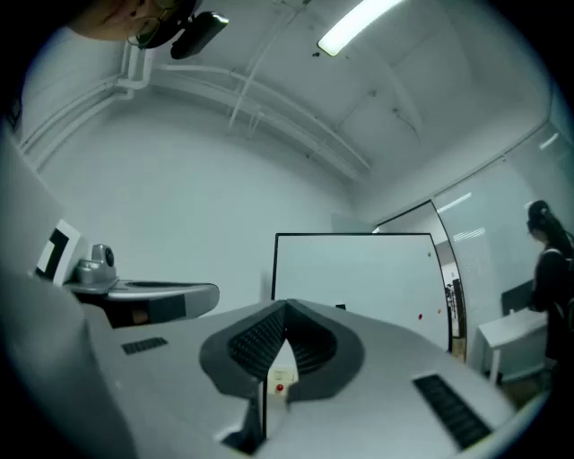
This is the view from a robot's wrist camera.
### Give the depth of the whiteboard @ (359, 273) relative to the camera. [cm]
70.4cm

### So how far is the spot at (412, 221) from the whiteboard @ (359, 273)? [cm]
183.6cm

### Quick one: depth of the spot at (285, 328)? [cm]
9.9cm

### What's the distance from my viewpoint to the spot at (412, 221)? [cm]
166.4cm

### Tell me how far it is between the spot at (208, 117) and the spot at (297, 160). [cm]
139.0cm

### From where this photo was taken, how far away is the spot at (299, 351)? [cm]
8.0cm

### I'd like to know the distance between the spot at (199, 254) and the spot at (285, 328). [cm]
93.5cm

